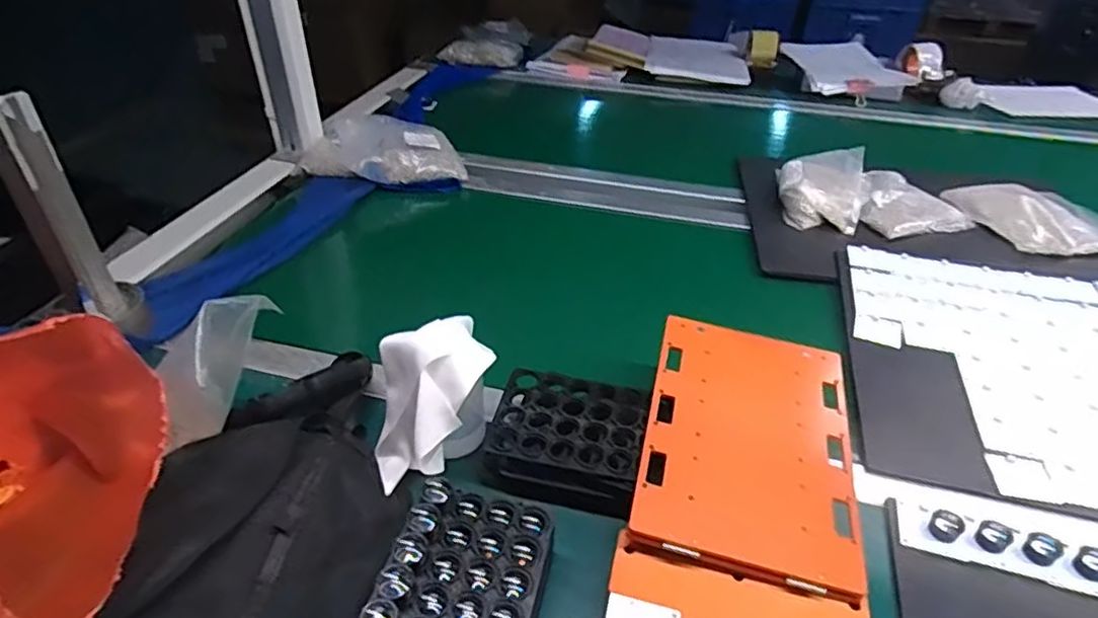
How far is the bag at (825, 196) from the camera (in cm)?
91.6
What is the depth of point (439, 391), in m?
0.474
